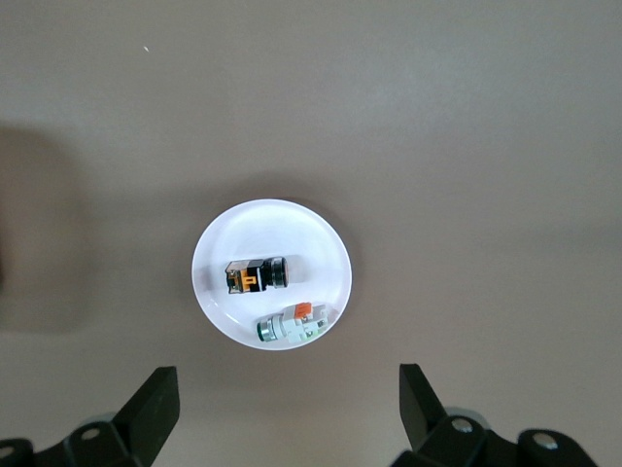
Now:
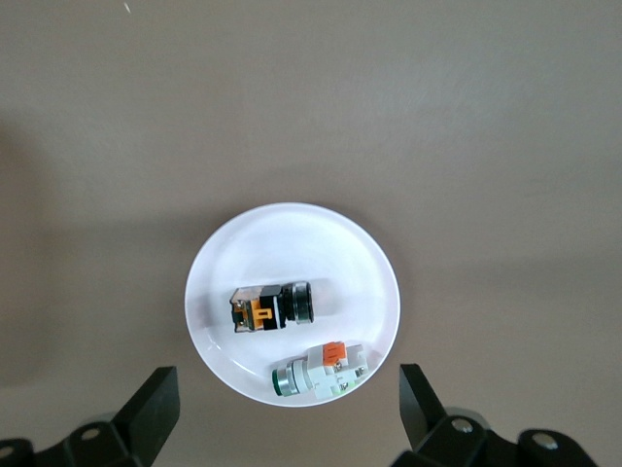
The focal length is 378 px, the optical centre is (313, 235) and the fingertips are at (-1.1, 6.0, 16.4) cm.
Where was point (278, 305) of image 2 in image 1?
[261, 274]
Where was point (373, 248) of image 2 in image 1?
[333, 234]
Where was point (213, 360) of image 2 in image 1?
[213, 315]
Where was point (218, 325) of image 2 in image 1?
[216, 289]
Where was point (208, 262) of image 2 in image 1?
[209, 241]
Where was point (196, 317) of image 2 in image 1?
[200, 283]
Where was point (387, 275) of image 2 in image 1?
[343, 254]
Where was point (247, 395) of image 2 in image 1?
[238, 341]
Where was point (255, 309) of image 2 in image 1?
[243, 277]
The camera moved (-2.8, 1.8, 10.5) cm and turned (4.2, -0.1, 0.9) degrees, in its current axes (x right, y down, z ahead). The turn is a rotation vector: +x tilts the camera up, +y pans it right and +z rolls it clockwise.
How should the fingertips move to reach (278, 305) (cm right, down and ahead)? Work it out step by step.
Same point in image 1: (261, 274)
Lens distortion: small, but the parallax is too slight for a reliable depth
Estimated depth ≈ 30.2 cm
Right of the camera = (x - centre x) × depth / focal length = (278 - 313) × 30.2 / 378 = -2.8 cm
Down from the camera = (y - centre y) × depth / focal length = (305 - 235) × 30.2 / 378 = 5.6 cm
From the fingertips = (right, down, depth) - fingertips = (-2.8, 5.6, 30.2) - (-1.1, 6.0, 16.4) = (-1.7, -0.4, 13.8) cm
Between the fingers? no
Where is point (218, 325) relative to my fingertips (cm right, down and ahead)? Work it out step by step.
Same point in image 1: (216, 289)
Lens distortion: small
Without the rotation = (216, 289) rotated by (-4.2, 0.1, -0.9) degrees = (216, 319)
Shift in y = 319 - 325 = -6 px, too small to triangulate
Estimated depth ≈ 33.8 cm
Right of the camera = (x - centre x) × depth / focal length = (218 - 313) × 33.8 / 378 = -8.5 cm
Down from the camera = (y - centre y) × depth / focal length = (325 - 235) × 33.8 / 378 = 8.0 cm
From the fingertips = (right, down, depth) - fingertips = (-8.5, 8.0, 33.8) - (-1.1, 6.0, 16.4) = (-7.4, 2.0, 17.4) cm
Between the fingers? no
